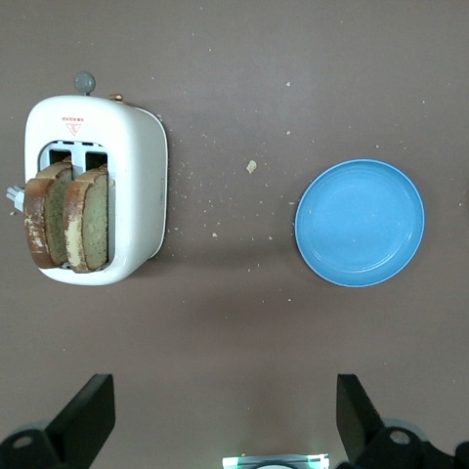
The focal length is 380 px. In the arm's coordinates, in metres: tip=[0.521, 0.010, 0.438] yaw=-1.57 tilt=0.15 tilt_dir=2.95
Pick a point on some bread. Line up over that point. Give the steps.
Bread: at (44, 197)
Where the gripper would land: (251, 211)
Offset right in the picture ≈ -0.195 m
Offset up in the picture ≈ 0.056 m
Picture right, in the arm's axes = (cos(yaw), sin(yaw)) = (cos(-1.57), sin(-1.57)) = (0.001, -1.000)
Picture up, in the arm's axes = (-sin(yaw), cos(yaw)) = (1.000, 0.001)
Move = offset right × picture right + offset up × picture up = -0.195 × (0.001, -1.000) + 0.056 × (1.000, 0.001) = (0.056, 0.195) m
New position = tip + move = (0.521, 0.010) + (0.056, 0.195) = (0.577, 0.205) m
Distance to move = √(0.056² + 0.195²) = 0.203 m
Lined up to begin with (within 0.02 m)? 0.203 ≥ 0.02, so no
